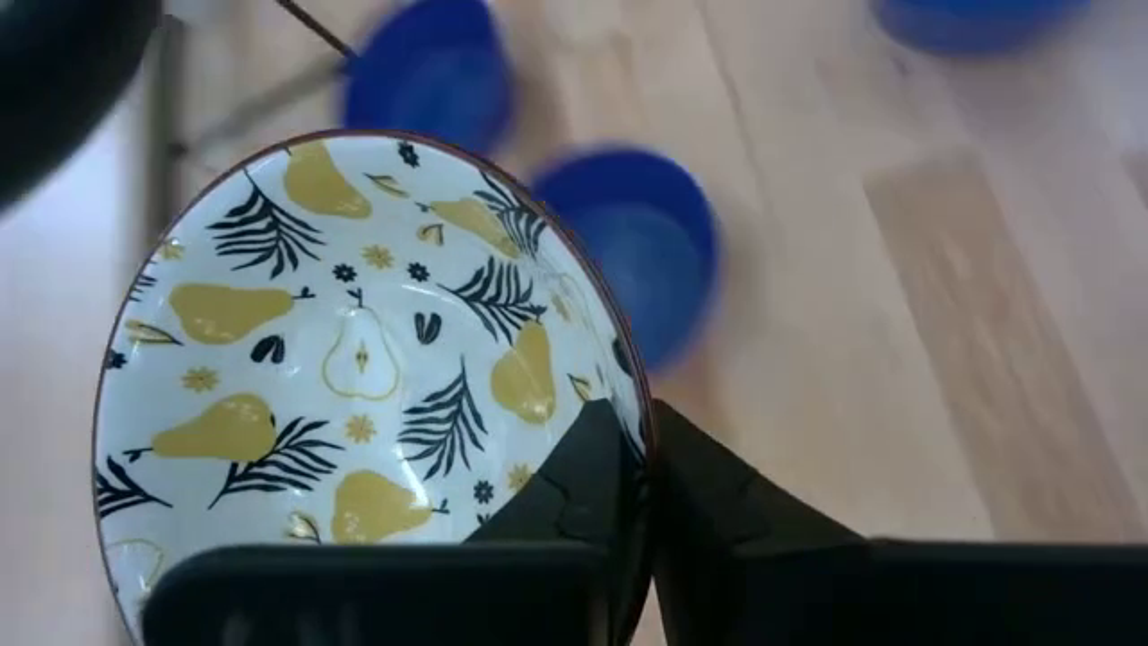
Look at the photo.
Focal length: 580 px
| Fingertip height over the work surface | 0.176 metres |
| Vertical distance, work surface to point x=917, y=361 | 0.000 metres |
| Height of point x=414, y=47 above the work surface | 0.024 metres |
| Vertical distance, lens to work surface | 0.282 metres |
